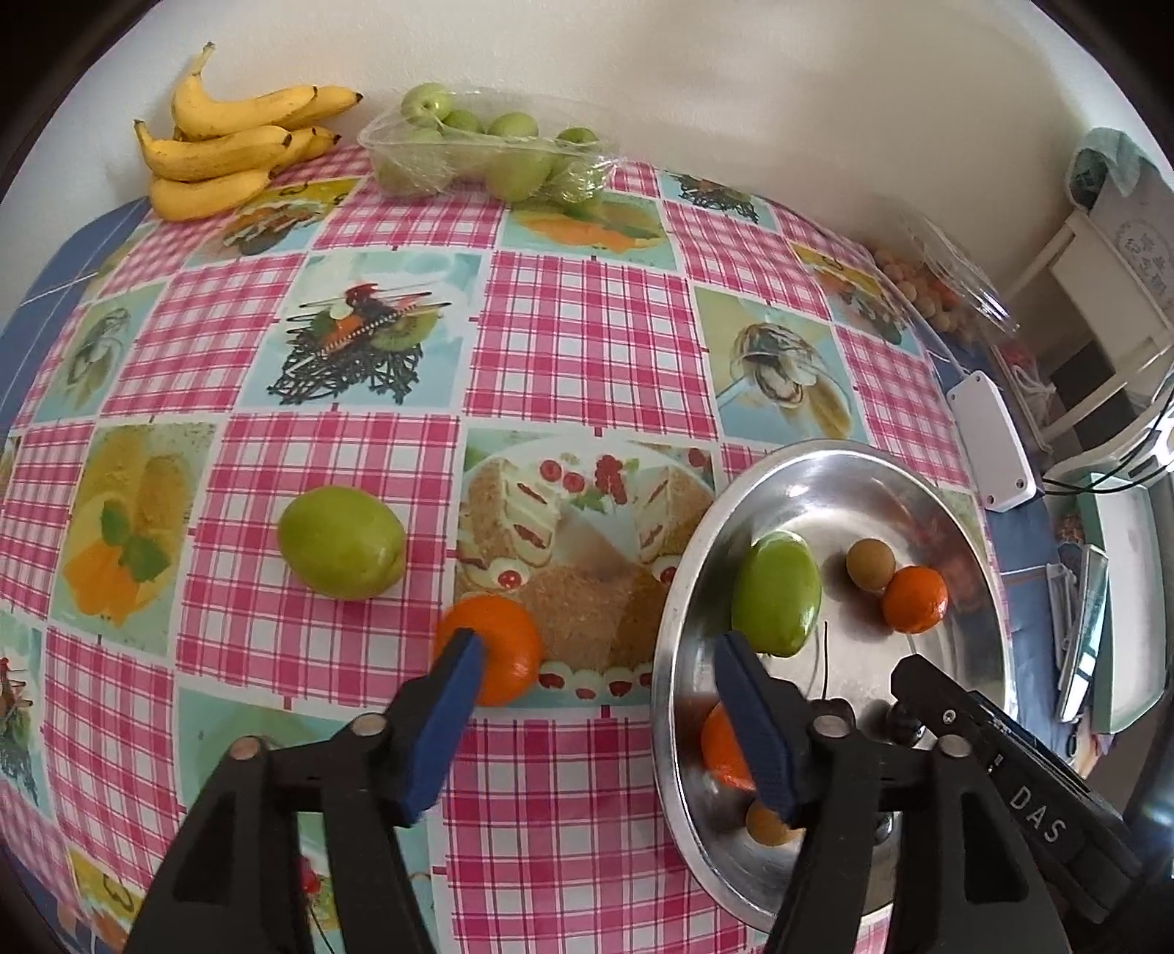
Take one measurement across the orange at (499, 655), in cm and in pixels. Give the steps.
Actual size ≈ 3.6 cm
Edges: (451, 607), (530, 685)
Apparent size = √((530 - 451)² + (685 - 607)²) = 111 px
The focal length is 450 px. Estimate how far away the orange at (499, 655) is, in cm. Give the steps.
Distance from the camera = focal length × actual size / apparent size = 450 × 3.6 / 111 = 14.6 cm
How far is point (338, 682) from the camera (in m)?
0.139
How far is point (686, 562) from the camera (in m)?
0.152
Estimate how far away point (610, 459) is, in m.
0.197
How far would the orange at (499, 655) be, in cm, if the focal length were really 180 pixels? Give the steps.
Distance from the camera = focal length × actual size / apparent size = 180 × 3.6 / 111 = 5.8 cm
